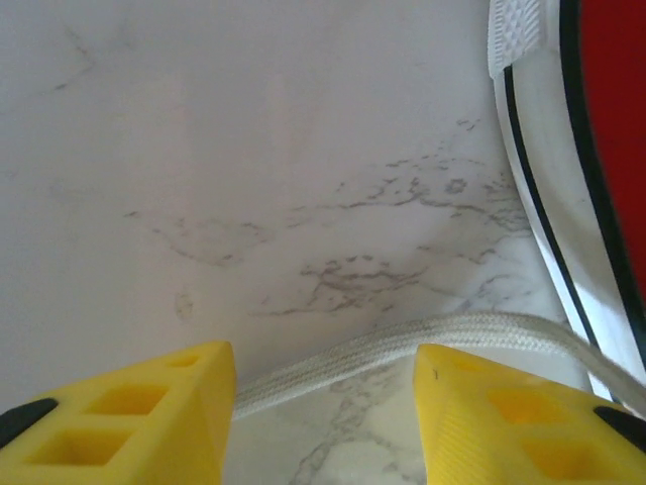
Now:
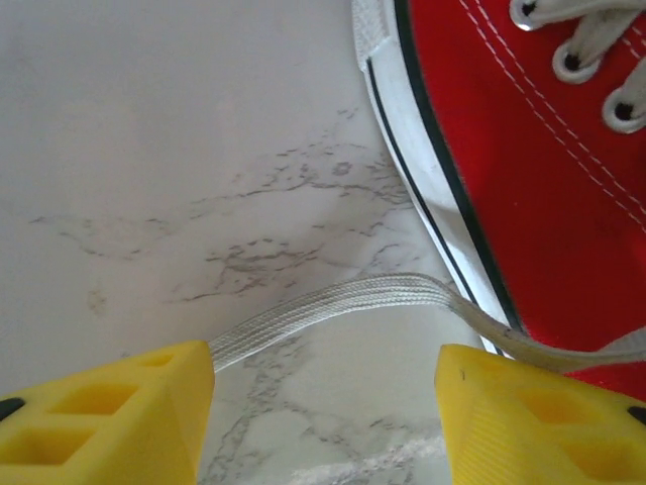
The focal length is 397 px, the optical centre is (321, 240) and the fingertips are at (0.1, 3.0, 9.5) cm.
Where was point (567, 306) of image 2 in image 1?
out of view
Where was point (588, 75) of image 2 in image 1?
out of view
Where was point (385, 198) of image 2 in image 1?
[500, 223]
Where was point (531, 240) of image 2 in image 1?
out of view
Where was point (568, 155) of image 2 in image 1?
out of view
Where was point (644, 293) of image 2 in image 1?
out of view
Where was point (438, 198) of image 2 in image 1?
[577, 234]
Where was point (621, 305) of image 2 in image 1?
out of view
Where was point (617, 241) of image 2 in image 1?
out of view
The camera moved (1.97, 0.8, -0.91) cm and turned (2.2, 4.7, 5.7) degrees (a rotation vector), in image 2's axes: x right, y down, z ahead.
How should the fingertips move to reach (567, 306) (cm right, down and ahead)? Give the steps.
In image 1: out of view, so can't triangulate
Depth ≈ 9.0 cm
Right of the camera = (x - centre x) × depth / focal length = (567 - 321) × 9.0 / 397 = 5.6 cm
Down from the camera = (y - centre y) × depth / focal length = (306 - 240) × 9.0 / 397 = 1.5 cm
Offset = (right, down, depth) - fingertips = (5.6, 1.5, 9.0) - (0.1, 3.0, 9.5) = (5.5, -1.5, -0.5) cm
Between the fingers? no
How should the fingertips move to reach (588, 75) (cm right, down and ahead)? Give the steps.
In image 1: out of view, so can't triangulate
Depth ≈ 8.5 cm
Right of the camera = (x - centre x) × depth / focal length = (588 - 321) × 8.5 / 397 = 5.7 cm
Down from the camera = (y - centre y) × depth / focal length = (75 - 240) × 8.5 / 397 = -3.5 cm
Offset = (right, down, depth) - fingertips = (5.7, -3.5, 8.5) - (0.1, 3.0, 9.5) = (5.6, -6.5, -1.0) cm
Between the fingers? no
